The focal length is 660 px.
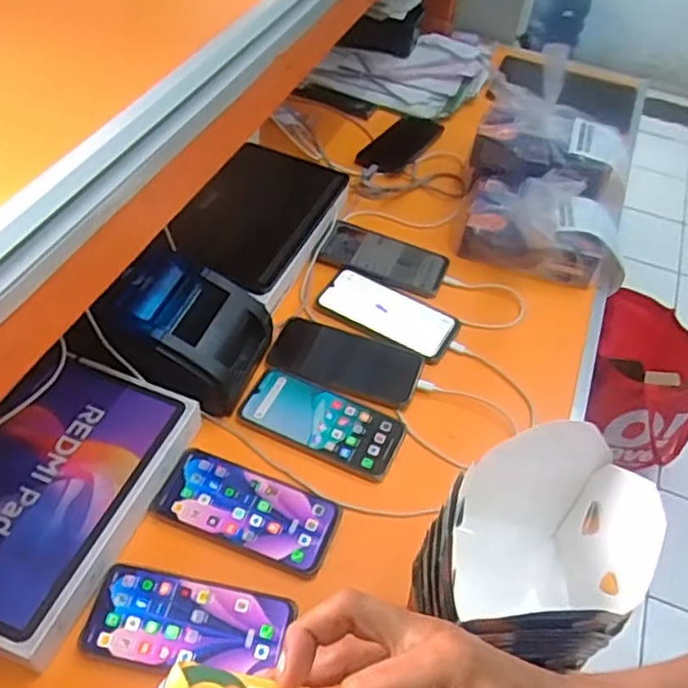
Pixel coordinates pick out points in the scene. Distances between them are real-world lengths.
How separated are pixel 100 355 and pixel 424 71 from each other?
845mm

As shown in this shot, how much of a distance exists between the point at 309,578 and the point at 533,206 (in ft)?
1.760

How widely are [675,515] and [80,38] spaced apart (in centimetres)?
180.2

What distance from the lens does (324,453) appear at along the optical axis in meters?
0.689

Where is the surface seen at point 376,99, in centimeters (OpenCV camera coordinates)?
(5.7, -42.8, 117.6)

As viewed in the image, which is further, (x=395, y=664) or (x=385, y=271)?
(x=385, y=271)

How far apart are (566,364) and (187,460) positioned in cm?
61.2

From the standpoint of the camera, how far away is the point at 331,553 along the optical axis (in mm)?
624

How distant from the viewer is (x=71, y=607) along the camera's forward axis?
0.544 meters

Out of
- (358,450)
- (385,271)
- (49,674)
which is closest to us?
(49,674)

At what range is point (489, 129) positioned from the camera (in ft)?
3.108

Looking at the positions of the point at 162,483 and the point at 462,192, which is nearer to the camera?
the point at 162,483

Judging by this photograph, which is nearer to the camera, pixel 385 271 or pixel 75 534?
pixel 75 534

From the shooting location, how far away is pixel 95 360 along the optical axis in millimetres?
696

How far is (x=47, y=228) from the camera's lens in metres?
0.411

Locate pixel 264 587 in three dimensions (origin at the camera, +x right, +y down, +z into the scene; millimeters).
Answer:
(-72, 220, 595)

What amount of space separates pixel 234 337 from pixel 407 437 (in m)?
0.217

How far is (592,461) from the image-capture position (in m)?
0.447

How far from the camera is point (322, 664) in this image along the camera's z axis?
0.296 metres

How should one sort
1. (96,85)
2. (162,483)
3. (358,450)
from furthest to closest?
1. (96,85)
2. (358,450)
3. (162,483)

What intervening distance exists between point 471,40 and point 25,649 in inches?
49.24

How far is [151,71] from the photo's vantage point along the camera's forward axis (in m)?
1.290

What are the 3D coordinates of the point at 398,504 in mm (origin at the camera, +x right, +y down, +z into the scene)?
(55, 162, 664)
